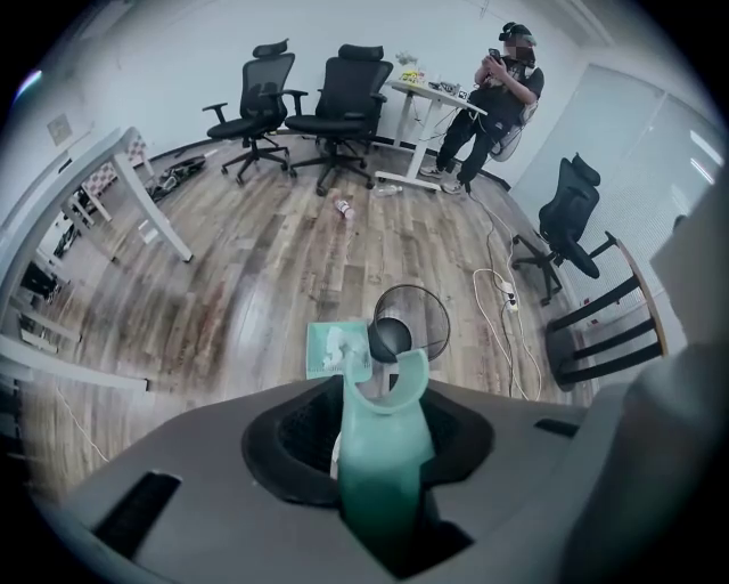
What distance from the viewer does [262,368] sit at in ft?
1.86

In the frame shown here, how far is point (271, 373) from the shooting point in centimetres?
56.7

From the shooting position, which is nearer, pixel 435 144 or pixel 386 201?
pixel 386 201

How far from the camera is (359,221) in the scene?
99.5 cm

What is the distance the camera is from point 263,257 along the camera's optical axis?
784 mm

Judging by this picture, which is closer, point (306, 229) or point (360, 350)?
point (360, 350)

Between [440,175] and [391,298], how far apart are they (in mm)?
1677

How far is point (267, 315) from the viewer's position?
2.174 ft

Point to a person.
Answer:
[501, 97]

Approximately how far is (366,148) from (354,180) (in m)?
0.74

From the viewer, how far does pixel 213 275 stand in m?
0.69

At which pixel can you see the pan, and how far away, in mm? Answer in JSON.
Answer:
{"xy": [336, 348], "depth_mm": 638}

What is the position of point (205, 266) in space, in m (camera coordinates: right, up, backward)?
(-0.841, 0.134, -0.708)

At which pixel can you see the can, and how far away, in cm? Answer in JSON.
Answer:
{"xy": [412, 325], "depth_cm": 71.7}

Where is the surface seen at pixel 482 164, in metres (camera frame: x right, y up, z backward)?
(0.971, 1.060, -1.081)

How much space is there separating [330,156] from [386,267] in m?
0.96

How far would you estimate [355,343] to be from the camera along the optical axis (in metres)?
0.65

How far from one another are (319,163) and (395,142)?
3.801 feet

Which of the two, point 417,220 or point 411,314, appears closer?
point 411,314

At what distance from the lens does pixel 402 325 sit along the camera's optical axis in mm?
723
